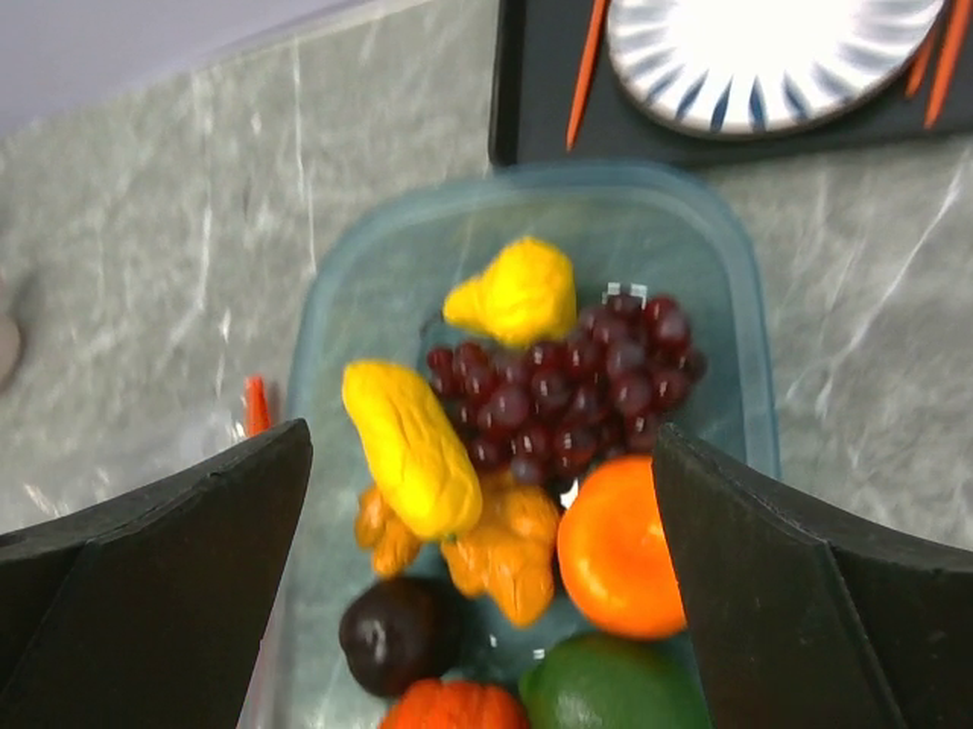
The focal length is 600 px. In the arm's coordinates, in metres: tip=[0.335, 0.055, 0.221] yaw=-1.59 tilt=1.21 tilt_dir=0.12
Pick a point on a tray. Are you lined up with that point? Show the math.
Tray: at (541, 31)
Spot straight below the gripper: (603, 493)
Error right in the image ≈ -0.041 m
Error up in the image ≈ 0.353 m
Image right, in the arm's axes = (cos(yaw), sin(yaw)) = (cos(-1.59), sin(-1.59)) = (-0.019, -1.000)
Image up, in the arm's axes = (-sin(yaw), cos(yaw)) = (1.000, -0.019)
Move = error right * image right + error up * image up = -0.041 * (-0.019, -1.000) + 0.353 * (1.000, -0.019) = (0.354, 0.034) m
Goal = tip + move = (0.335, 0.055) + (0.354, 0.034) = (0.689, 0.089) m
Length of the move = sqrt(0.354^2 + 0.034^2) = 0.356 m
Lined up (within 0.02 m)? 0.356 >= 0.02, so no
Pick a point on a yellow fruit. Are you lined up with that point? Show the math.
Yellow fruit: at (420, 467)
Spot straight below the gripper: (603, 493)
Error right in the image ≈ -0.087 m
Error up in the image ≈ 0.013 m
Image right, in the arm's axes = (cos(yaw), sin(yaw)) = (cos(-1.59), sin(-1.59)) = (-0.019, -1.000)
Image up, in the arm's axes = (-sin(yaw), cos(yaw)) = (1.000, -0.019)
Move = error right * image right + error up * image up = -0.087 * (-0.019, -1.000) + 0.013 * (1.000, -0.019) = (0.015, 0.087) m
Goal = tip + move = (0.335, 0.055) + (0.015, 0.087) = (0.350, 0.142) m
Length of the move = sqrt(0.015^2 + 0.087^2) = 0.088 m
Lined up (within 0.02 m)? 0.088 >= 0.02, so no
